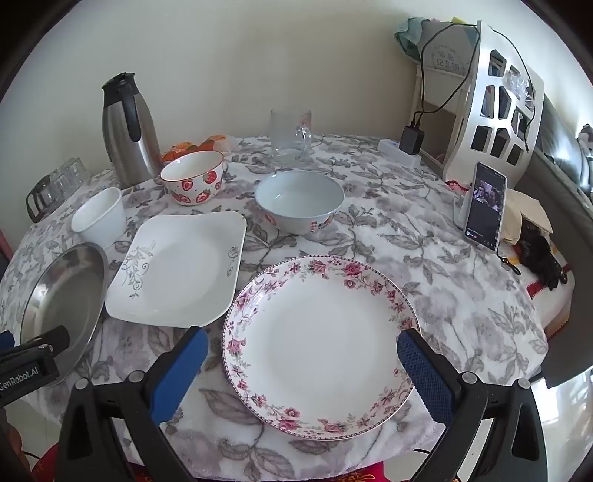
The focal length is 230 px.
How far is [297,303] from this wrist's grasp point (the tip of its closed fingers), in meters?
0.103

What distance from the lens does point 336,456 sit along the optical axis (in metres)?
0.134

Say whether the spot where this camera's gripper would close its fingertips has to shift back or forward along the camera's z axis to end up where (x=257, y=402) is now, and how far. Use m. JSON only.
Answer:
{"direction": "forward", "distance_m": 0.023}

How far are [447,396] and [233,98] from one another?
2.294ft

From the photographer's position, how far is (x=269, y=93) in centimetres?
50.0

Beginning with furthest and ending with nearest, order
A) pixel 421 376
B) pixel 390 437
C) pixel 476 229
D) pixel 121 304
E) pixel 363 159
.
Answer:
pixel 363 159
pixel 476 229
pixel 121 304
pixel 390 437
pixel 421 376

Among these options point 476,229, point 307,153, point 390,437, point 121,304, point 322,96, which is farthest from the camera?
point 322,96

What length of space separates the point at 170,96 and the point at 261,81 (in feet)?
0.853

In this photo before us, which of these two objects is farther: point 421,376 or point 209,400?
point 209,400

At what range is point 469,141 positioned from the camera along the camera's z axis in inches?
14.20

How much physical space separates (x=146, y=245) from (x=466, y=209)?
1.651 ft

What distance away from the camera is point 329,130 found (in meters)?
0.608

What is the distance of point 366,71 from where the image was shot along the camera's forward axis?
18.47 inches

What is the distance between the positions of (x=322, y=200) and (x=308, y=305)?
0.493ft

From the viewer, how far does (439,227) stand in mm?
327

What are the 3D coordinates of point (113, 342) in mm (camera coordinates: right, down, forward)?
(-213, 92, 183)

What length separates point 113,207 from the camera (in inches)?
9.99

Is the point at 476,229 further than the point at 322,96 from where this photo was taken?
No

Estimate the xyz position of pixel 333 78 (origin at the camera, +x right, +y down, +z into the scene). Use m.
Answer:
(0.092, -0.517, 0.484)

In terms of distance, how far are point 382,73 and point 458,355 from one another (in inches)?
28.43

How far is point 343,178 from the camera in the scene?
1.325ft

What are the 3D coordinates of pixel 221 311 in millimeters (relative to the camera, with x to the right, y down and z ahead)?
(-70, 44, 191)

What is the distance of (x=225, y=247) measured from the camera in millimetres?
267

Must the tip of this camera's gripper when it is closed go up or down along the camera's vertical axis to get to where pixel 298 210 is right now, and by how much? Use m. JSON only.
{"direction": "up", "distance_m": 0.106}

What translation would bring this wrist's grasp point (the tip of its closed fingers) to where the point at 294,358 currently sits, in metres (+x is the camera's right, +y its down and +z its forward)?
(-0.006, 0.052, 0.065)

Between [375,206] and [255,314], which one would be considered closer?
[255,314]

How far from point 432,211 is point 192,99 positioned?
25.73 inches
